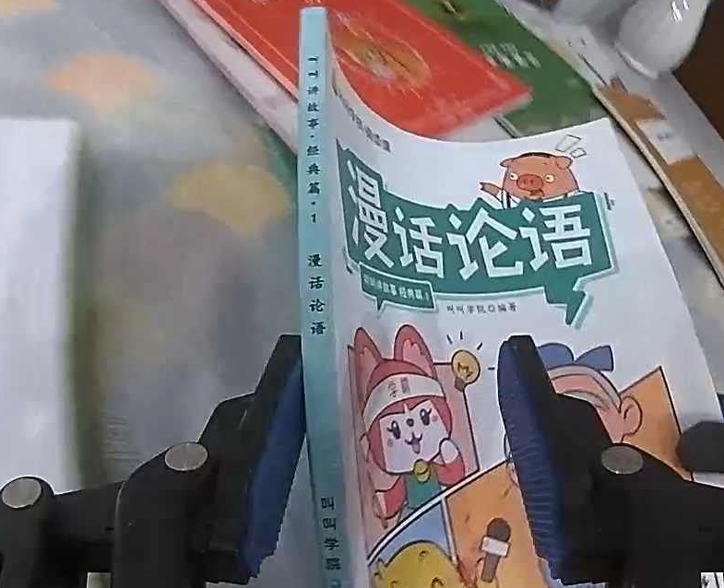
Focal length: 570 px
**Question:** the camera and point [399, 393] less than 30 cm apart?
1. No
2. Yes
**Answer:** 2.

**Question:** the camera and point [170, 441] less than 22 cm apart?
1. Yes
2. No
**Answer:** 1.

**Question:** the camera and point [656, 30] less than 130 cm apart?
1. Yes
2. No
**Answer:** 1.

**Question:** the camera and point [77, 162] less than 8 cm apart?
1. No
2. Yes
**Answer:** 1.

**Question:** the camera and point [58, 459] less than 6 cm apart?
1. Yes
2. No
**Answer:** 2.

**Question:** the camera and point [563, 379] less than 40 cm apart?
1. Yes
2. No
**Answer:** 1.

